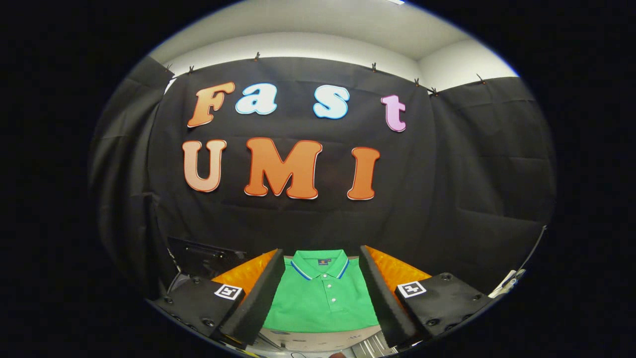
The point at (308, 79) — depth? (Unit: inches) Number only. 28.8
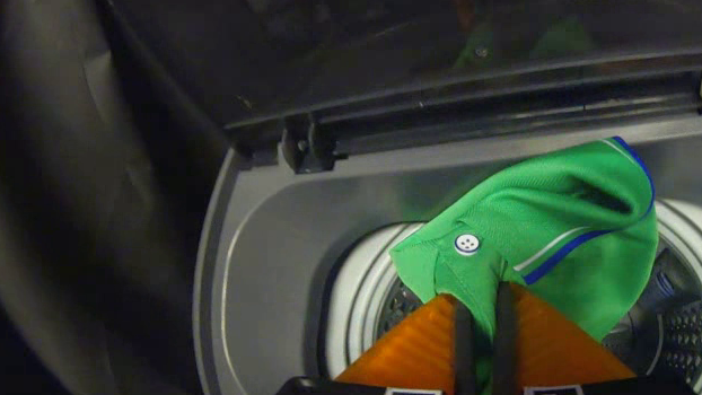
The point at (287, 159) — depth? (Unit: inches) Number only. 8.6
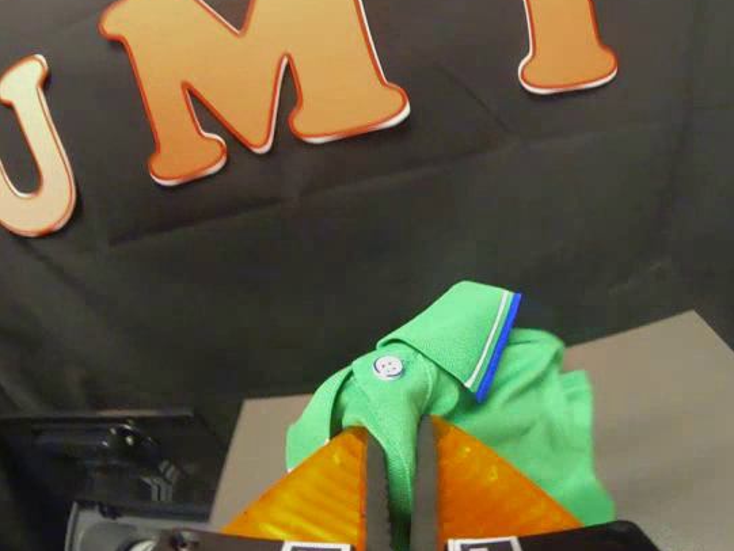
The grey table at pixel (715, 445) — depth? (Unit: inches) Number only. 8.5
